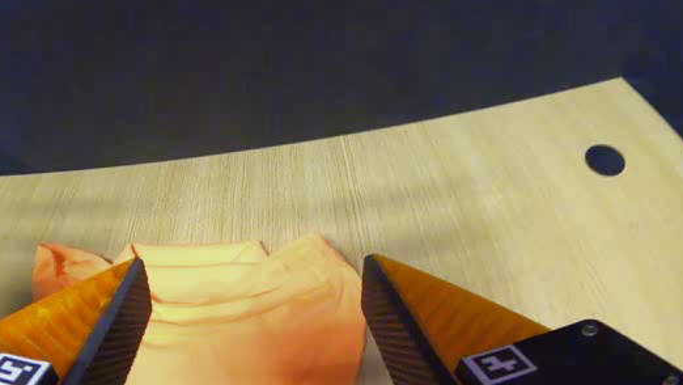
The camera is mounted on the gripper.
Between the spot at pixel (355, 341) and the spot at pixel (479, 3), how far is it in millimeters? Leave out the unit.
362
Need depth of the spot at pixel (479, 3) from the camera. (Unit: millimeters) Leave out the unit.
356
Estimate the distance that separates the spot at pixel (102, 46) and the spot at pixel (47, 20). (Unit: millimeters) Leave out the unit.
67
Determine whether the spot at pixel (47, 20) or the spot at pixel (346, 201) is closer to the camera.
spot at pixel (47, 20)
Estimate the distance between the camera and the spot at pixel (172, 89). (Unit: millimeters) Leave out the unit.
413
